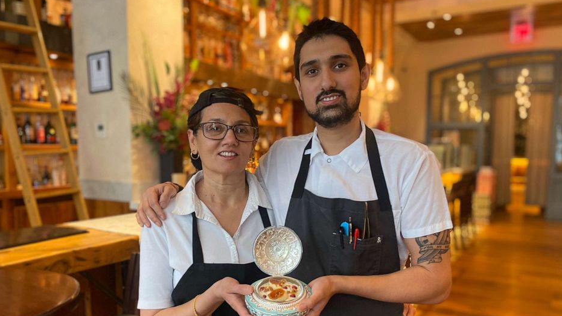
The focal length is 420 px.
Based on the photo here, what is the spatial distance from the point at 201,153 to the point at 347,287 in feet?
2.01

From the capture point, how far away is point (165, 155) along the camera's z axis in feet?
12.4

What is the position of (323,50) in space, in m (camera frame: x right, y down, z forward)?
(0.14, -0.35, 1.37)

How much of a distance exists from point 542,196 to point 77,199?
1034 cm

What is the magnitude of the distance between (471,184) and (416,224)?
6.06 m

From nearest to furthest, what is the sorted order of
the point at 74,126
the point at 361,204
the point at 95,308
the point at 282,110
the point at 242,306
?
the point at 242,306 < the point at 361,204 < the point at 95,308 < the point at 74,126 < the point at 282,110

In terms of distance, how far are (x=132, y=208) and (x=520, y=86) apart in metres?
9.34

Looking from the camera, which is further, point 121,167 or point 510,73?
point 510,73

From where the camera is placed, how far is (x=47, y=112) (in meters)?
3.46

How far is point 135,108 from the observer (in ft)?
12.3

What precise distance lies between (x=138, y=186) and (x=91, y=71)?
1.20 metres

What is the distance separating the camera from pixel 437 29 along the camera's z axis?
926 cm

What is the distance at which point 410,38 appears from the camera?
1003 centimetres

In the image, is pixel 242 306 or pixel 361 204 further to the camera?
pixel 361 204

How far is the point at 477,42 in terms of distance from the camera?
9899mm

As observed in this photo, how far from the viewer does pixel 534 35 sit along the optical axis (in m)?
9.33

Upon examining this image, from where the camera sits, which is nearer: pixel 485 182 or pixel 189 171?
pixel 189 171

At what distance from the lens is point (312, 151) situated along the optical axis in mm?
1468

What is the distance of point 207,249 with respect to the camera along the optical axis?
1325 mm

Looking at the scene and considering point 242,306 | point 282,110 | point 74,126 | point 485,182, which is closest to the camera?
point 242,306

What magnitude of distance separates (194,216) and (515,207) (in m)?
11.1

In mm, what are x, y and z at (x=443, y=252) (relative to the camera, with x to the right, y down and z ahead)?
(499, 291, 1291)

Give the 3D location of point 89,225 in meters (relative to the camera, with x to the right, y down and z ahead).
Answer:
(-1.19, 0.42, 2.61)
